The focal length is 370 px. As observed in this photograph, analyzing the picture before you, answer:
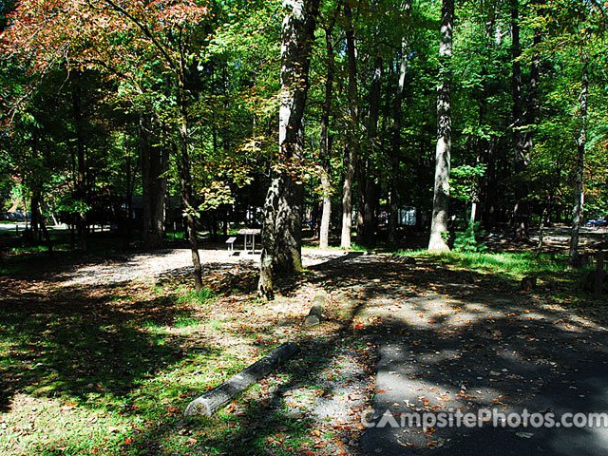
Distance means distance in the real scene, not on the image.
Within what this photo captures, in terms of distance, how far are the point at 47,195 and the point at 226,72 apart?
44.1 ft

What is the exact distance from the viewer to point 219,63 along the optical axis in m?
21.6

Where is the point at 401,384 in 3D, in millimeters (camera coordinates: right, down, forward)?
(1103, 1777, 4306)

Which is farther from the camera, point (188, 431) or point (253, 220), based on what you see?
point (253, 220)

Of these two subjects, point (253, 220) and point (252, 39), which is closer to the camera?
point (252, 39)

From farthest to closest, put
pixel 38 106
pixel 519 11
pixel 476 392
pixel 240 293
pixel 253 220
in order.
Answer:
pixel 253 220
pixel 519 11
pixel 38 106
pixel 240 293
pixel 476 392

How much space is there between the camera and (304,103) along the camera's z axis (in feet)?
27.6

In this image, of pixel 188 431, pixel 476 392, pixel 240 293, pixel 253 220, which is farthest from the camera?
pixel 253 220

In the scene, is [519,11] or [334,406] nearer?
[334,406]

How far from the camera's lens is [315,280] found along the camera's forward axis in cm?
976

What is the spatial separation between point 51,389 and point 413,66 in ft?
68.9

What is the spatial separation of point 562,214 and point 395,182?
131ft

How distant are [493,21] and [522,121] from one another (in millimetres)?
5949

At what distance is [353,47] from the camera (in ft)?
55.1

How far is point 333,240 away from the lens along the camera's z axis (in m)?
23.3

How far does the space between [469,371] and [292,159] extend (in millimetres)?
4823

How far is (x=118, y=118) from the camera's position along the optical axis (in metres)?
15.9

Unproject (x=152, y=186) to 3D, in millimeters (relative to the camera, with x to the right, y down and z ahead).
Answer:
(-7259, -1978, 17678)

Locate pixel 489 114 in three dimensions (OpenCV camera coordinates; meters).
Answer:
(10.21, -6.26, 21.05)

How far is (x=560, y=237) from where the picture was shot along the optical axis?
845 inches

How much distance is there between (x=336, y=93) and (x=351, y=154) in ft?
8.40

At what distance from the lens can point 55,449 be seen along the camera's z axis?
3055 millimetres

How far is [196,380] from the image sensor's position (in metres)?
4.49
